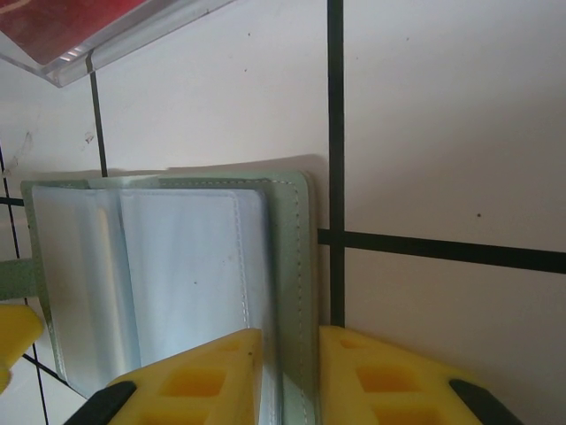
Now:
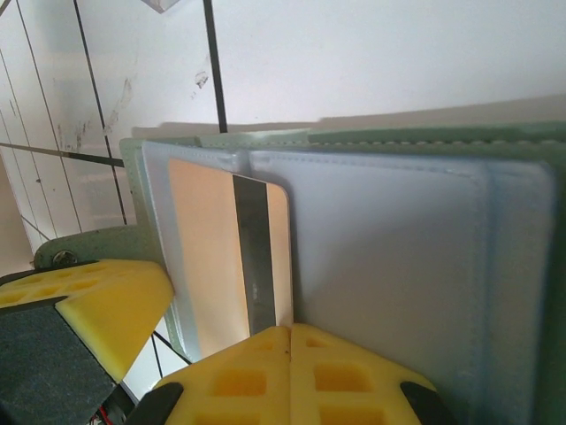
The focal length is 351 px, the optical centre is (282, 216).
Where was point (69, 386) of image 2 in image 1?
out of view
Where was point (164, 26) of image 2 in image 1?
[62, 97]
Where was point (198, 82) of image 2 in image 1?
[86, 139]
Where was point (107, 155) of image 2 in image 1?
[5, 195]
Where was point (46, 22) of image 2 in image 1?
out of view
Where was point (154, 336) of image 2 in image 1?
[40, 372]
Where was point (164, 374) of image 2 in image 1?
[49, 413]
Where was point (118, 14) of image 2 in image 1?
[24, 81]
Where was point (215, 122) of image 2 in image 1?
[98, 169]
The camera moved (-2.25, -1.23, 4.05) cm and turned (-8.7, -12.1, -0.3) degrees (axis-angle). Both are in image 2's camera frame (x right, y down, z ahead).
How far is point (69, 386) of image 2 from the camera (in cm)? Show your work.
Same point in image 1: out of view, so can't triangulate
Estimated depth ≈ 11.5 cm
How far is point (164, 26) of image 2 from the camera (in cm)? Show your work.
Same point in image 1: (62, 97)
Lens distortion: small
With the camera's turn undone = (62, 97) rotated by (8.7, 12.1, 0.3) degrees = (145, 49)
Shift in y = 49 - 26 = 23 px
Pixels from centre = 49 - 216 = -167 px
Depth = (focal length · move down - pixels from centre · move ahead) / shift = (351 · (-1.23) - (-167) · 4.05) / 23 = (-431.73 - (-676.35)) / 23 = 244.62 / 23 = 10.6 cm
